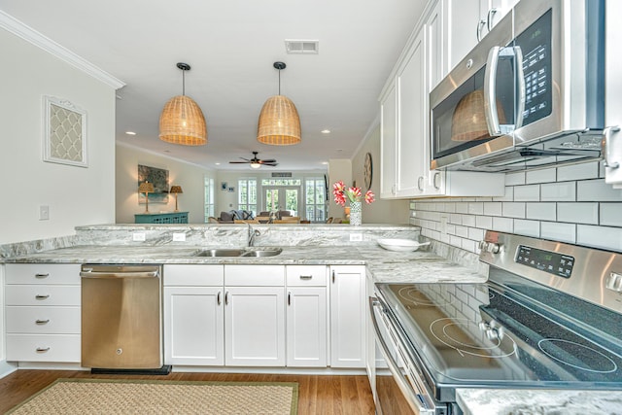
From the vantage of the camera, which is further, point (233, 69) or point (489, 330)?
point (233, 69)

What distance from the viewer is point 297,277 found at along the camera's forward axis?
1.99 meters

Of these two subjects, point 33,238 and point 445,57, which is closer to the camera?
point 445,57

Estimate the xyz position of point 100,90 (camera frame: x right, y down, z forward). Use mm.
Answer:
(-2011, -1115, 2779)

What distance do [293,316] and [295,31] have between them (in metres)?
1.98

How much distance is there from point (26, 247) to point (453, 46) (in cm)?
300

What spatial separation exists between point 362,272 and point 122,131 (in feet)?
15.7

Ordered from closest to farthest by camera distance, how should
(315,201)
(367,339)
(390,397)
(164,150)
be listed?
1. (390,397)
2. (367,339)
3. (164,150)
4. (315,201)

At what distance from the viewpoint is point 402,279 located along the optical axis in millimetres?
1512

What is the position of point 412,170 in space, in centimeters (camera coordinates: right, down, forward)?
(62, -23, 177)

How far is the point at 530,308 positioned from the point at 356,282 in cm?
104

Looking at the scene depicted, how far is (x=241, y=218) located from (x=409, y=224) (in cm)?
848

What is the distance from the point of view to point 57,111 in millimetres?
2373

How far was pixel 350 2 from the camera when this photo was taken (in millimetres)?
1759

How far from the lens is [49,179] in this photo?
231 cm

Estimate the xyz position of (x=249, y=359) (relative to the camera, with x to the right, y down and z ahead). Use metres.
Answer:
(-0.42, 1.04, 2.00)

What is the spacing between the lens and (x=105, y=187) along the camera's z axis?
2883 mm

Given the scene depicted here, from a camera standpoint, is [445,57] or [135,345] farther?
[135,345]

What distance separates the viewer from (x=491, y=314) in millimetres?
1042

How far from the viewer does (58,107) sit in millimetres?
2379

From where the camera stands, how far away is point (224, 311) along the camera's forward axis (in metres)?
2.00

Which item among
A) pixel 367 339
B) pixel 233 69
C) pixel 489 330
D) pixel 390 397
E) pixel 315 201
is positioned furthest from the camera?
pixel 315 201

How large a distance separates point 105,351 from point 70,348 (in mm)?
259
